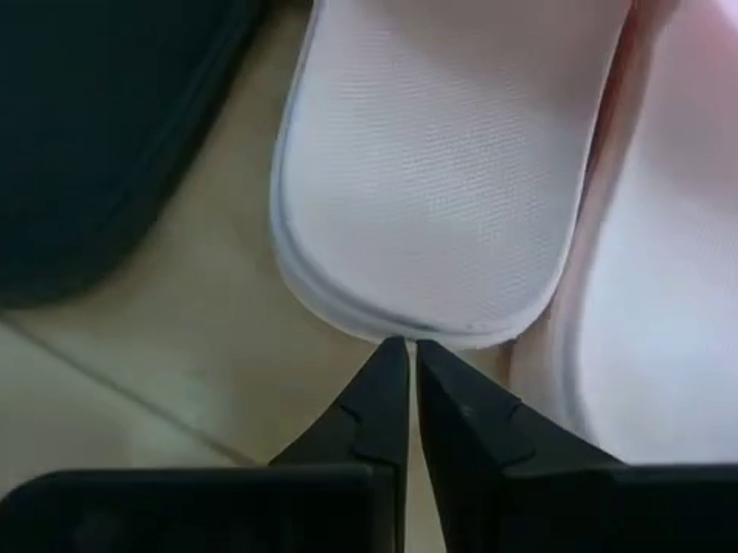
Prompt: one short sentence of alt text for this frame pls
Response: A dark two-finger gripper points at the rounded end of a pale, textured item on a tan floor.

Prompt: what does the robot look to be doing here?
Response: Reaching to grasp a pale, flat item

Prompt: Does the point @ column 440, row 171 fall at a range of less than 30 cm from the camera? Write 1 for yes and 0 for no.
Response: 1

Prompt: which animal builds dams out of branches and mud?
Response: The beaver

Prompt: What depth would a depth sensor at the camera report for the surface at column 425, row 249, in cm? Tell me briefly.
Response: Maybe 12.4 cm.

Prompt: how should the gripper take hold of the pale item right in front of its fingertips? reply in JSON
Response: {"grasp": "pinch the rounded rim with one finger on each side", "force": "gentle", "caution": "avoid catching the neighbouring pale item"}

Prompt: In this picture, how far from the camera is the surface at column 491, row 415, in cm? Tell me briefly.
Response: I'd say 7.1 cm.

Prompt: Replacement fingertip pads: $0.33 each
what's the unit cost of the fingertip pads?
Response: $0.33 each

